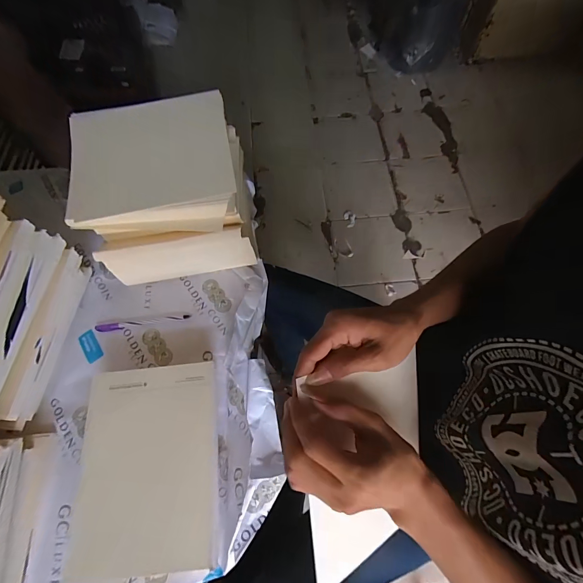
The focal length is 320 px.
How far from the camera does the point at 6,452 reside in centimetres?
36.5

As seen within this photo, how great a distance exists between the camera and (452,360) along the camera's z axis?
16.01 inches

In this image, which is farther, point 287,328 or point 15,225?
point 287,328

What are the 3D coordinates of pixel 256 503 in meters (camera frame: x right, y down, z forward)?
(-0.046, 0.277, 0.418)

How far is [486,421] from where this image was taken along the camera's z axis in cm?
29.9

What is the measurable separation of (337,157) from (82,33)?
1158 mm

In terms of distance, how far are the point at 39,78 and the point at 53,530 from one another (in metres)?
1.60

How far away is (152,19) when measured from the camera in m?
1.67

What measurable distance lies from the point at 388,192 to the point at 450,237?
1.270 feet

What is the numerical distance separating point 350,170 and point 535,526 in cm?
145.0

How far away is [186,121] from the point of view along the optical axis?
47.5 centimetres

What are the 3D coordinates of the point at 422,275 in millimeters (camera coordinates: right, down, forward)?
(516, -61, 1262)

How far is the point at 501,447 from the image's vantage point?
0.27 m

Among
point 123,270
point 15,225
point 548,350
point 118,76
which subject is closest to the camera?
point 548,350

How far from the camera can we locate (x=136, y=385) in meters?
0.42

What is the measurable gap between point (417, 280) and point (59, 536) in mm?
1196

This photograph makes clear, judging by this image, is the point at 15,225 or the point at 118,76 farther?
the point at 118,76

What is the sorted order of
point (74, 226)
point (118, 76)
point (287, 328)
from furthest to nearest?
1. point (118, 76)
2. point (287, 328)
3. point (74, 226)

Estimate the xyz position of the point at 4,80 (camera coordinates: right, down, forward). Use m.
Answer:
(-1.121, -0.824, 1.251)

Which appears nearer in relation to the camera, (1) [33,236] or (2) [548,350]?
(2) [548,350]

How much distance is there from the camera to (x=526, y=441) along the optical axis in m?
0.25

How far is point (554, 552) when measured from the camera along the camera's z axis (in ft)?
0.72

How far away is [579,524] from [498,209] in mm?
1433
